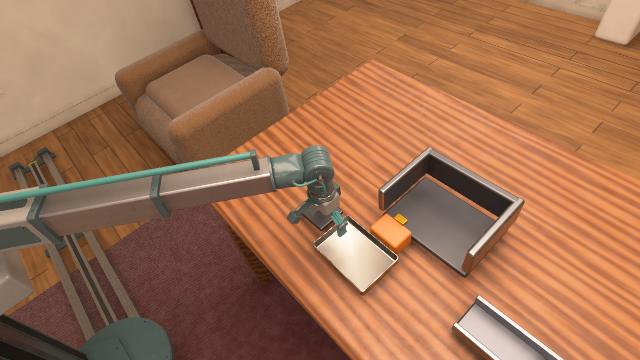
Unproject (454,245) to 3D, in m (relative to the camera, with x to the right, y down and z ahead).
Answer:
(0.359, 0.175, 0.992)

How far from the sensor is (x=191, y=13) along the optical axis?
327.0 cm

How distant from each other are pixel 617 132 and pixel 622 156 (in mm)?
203

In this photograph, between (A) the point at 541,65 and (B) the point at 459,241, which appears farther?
(A) the point at 541,65

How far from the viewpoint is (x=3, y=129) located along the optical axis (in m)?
2.78

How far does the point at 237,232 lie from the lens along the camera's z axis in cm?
114.8

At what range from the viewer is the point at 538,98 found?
8.241 feet

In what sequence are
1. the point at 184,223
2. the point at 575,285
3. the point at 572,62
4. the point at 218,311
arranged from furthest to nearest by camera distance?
the point at 572,62, the point at 184,223, the point at 218,311, the point at 575,285

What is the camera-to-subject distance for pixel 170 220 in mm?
2217

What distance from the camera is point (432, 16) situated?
3385mm

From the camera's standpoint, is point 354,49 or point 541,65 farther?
point 354,49

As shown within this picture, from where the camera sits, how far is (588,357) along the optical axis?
0.81 m

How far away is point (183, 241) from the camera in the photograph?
82.94 inches

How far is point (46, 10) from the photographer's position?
259.1 cm

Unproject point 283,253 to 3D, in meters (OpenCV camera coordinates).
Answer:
(-0.105, 0.211, 1.069)

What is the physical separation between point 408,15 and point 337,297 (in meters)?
3.18

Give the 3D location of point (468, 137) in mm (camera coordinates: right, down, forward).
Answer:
(507, -145, 1270)

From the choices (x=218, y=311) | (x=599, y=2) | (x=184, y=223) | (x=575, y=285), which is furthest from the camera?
(x=599, y=2)

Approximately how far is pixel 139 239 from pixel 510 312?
1.96m

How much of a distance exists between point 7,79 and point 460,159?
10.188ft

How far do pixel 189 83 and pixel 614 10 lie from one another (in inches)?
117.49

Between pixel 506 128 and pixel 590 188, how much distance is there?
0.32 metres

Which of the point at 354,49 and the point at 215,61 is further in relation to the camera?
the point at 354,49
